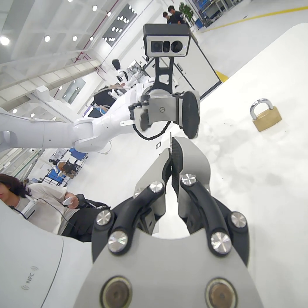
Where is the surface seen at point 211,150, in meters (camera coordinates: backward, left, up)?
(-0.328, -0.141, 0.009)

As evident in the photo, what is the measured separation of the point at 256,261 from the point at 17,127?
1.929 feet

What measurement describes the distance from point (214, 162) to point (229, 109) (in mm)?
174

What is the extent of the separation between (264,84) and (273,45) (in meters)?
0.188

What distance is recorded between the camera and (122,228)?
0.064 metres

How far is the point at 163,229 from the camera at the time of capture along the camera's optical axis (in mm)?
306

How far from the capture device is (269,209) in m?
0.174

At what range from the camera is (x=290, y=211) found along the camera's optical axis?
0.154 m

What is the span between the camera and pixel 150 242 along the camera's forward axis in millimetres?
58

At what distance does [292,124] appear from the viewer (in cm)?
20.8

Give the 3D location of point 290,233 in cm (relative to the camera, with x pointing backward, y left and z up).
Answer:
(-14.4, -15.9, -9.3)

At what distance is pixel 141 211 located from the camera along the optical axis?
7.8 cm

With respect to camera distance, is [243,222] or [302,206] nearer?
[243,222]

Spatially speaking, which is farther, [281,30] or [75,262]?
[281,30]

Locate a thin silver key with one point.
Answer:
(170, 139)

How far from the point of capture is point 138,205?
7.9 centimetres

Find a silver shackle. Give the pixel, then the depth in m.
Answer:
(252,109), 0.230 m

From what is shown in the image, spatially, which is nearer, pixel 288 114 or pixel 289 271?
pixel 289 271
